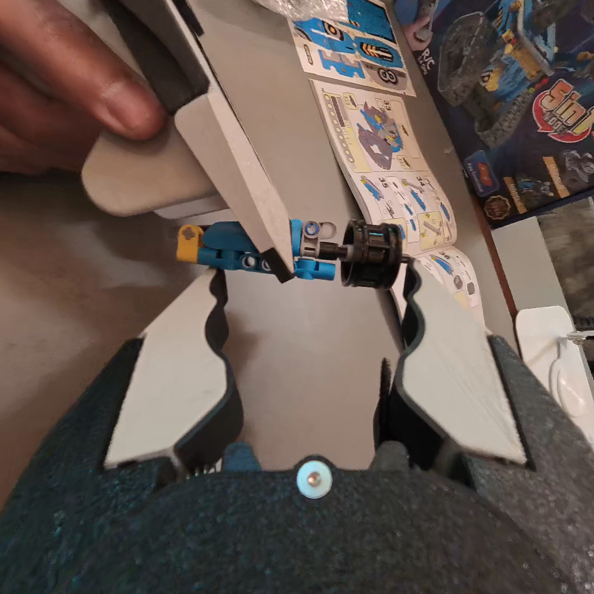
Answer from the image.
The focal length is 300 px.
[request] Find out if pixel <82, 475> is farther than 30 mm from the camera
Answer yes or no.
[reply] yes
[request] Can you tell how far pixel <52, 214> is from the camera? Tell me briefly.
[reply] The z-distance from the camera to pixel <52, 214> is 164 mm.
[request] I'm trying to figure out if pixel <481, 521> or pixel <469, 159> is closer to the camera. Which? Tell me briefly.
[reply] Between pixel <481, 521> and pixel <469, 159>, the one closer to the camera is pixel <481, 521>.
